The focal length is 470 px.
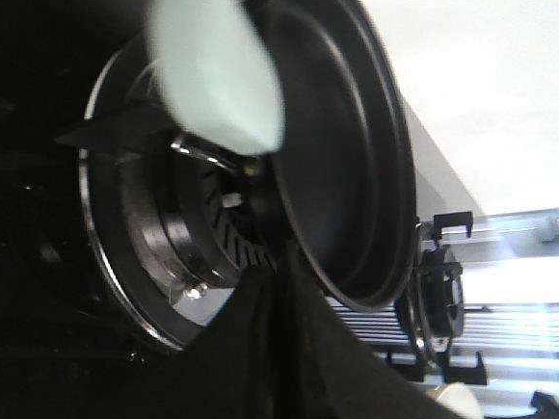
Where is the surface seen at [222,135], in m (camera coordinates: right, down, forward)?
(-0.014, -0.018, 0.112)

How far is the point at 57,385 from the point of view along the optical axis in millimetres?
184

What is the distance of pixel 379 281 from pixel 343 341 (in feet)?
0.599

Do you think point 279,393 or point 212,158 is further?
point 212,158

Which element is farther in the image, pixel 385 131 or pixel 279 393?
pixel 385 131

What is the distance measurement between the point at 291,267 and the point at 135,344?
12.9 cm

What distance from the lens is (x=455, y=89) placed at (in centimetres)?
65.0

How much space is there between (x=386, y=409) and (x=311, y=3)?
22.1 cm

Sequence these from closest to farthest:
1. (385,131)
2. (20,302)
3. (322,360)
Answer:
(322,360) → (20,302) → (385,131)

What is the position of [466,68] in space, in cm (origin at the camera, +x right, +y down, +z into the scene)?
(24.0, -18.0, 60.2)

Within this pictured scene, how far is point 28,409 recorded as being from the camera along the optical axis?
17.4cm

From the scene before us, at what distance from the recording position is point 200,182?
210 mm

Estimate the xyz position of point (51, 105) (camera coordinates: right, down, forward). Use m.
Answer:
(-0.093, -0.043, 0.194)

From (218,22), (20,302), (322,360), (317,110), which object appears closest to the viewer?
(322,360)

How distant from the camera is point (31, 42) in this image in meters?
0.188

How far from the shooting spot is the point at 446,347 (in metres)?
0.594

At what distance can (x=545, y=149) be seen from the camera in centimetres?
82.2

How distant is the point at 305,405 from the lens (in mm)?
70

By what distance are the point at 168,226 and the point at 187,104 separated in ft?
0.431

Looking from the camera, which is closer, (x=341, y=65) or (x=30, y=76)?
(x=30, y=76)

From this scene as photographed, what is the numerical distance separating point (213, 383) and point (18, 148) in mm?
152

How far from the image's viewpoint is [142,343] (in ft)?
0.713

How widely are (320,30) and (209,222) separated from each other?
12.7cm
